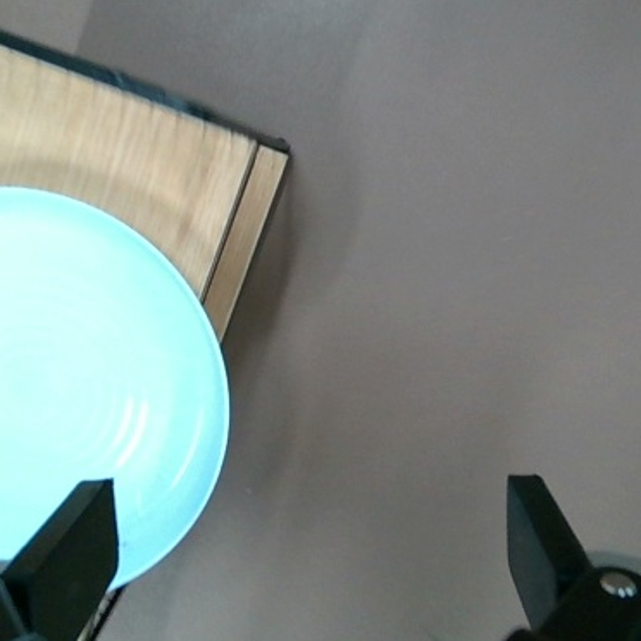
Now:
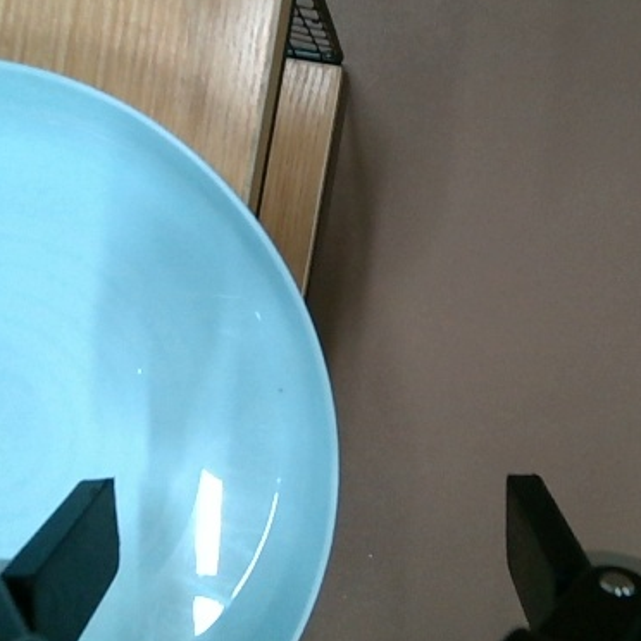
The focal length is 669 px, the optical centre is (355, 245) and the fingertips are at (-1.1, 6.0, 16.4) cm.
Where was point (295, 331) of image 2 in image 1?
[216, 369]
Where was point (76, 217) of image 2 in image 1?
[104, 284]
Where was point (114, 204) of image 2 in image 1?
[127, 281]
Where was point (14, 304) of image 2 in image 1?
[59, 324]
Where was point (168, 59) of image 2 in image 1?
[170, 201]
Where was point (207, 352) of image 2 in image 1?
[165, 372]
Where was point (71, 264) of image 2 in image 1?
[99, 309]
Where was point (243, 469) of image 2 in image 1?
[174, 433]
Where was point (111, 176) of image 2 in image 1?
[127, 268]
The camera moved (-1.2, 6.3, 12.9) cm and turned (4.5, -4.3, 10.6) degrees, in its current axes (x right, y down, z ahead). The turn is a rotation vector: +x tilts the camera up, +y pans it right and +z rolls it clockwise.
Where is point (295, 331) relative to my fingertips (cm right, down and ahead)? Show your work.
Match in image 1: (216, 369)
Lens distortion: small
Without the rotation = (216, 369) rotated by (-4.5, 4.3, -10.6) degrees = (295, 441)
Parallax in y = 441 - 331 = 110 px
Pixels from centre = 441 - 245 = 196 px
Depth = (focal length * move down - pixels from centre * move ahead) / parallax = (669 * 6.3 - 196 * 12.9) / 110 = (4214.7 - 2528.4) / 110 = 1686.3 / 110 = 15.3 cm
Right of the camera = (x - centre x) * depth / focal length = (295 - 355) * 15.3 / 669 = -1.4 cm
Down from the camera = (y - centre y) * depth / focal length = (331 - 245) * 15.3 / 669 = 2.0 cm
From the fingertips = (right, down, depth) - fingertips = (-1.4, 2.0, 15.3) - (-1.1, 6.0, 16.4) = (-0.3, -4.0, -1.1) cm
Between the fingers? no
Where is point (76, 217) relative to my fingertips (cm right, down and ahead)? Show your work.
Match in image 1: (104, 284)
Lens distortion: small
Without the rotation = (104, 284) rotated by (-4.5, 4.3, -10.6) degrees = (173, 376)
Parallax in y = 376 - 217 = 159 px
Pixels from centre = 376 - 245 = 131 px
Depth = (focal length * move down - pixels from centre * move ahead) / parallax = (669 * 6.3 - 131 * 12.9) / 159 = (4214.7 - 1689.9) / 159 = 2524.8 / 159 = 15.9 cm
Right of the camera = (x - centre x) * depth / focal length = (76 - 355) * 15.9 / 669 = -6.6 cm
Down from the camera = (y - centre y) * depth / focal length = (217 - 245) * 15.9 / 669 = -0.7 cm
From the fingertips = (right, down, depth) - fingertips = (-6.6, -0.7, 15.9) - (-1.1, 6.0, 16.4) = (-5.5, -6.7, -0.5) cm
Between the fingers? no
